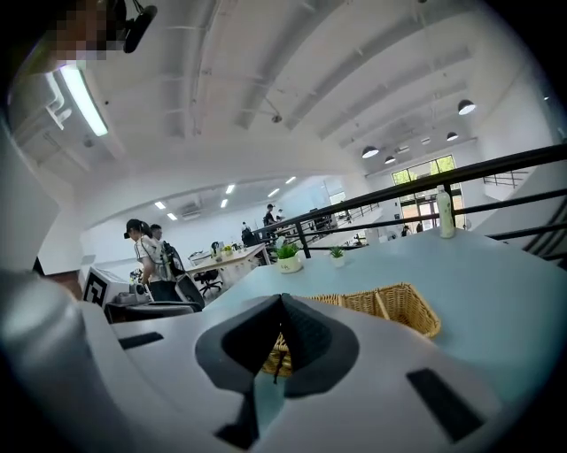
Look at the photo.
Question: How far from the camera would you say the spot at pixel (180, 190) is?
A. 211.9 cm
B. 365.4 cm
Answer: A.

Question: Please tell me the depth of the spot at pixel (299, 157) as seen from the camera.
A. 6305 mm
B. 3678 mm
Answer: B.

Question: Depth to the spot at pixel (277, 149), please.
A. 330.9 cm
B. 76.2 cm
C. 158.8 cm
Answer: A.

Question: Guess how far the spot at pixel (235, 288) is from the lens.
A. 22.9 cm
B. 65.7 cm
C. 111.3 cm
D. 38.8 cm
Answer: B.

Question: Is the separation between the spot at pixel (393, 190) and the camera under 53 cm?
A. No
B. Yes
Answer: A.

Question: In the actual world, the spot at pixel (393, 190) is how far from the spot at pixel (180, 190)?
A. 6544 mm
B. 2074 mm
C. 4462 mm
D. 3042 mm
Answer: D.

